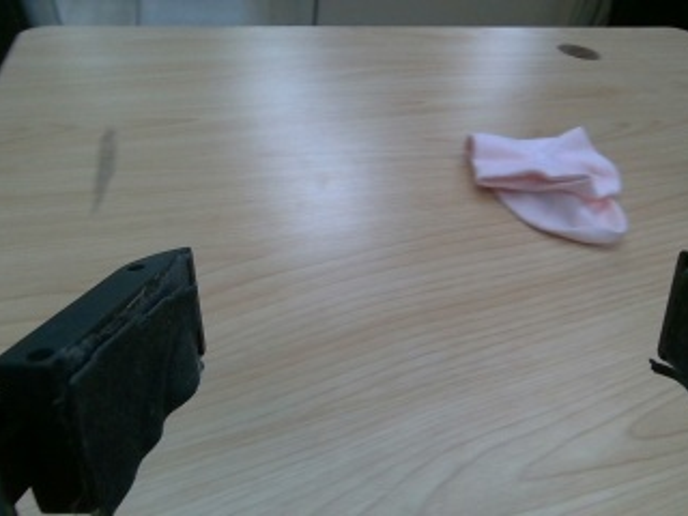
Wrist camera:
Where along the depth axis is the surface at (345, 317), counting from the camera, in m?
It's about 0.206 m away.

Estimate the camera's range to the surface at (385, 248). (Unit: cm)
Close to 24.0 cm.

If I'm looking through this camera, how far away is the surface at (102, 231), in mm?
I'd say 236 mm.

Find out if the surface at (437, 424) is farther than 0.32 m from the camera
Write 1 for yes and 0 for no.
0

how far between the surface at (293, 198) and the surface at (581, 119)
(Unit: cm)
About 26.6 cm, straight-line.

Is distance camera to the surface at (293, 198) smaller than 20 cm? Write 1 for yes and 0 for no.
0

